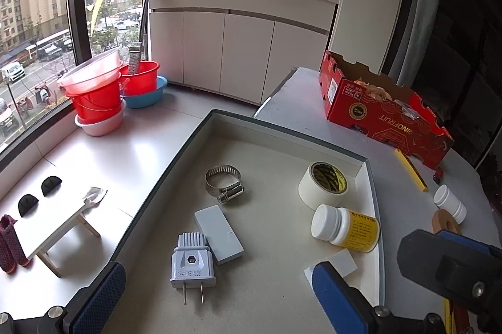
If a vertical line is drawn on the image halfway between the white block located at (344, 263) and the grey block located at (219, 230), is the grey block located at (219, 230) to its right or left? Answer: left
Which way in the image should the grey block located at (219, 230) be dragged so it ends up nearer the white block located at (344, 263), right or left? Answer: right
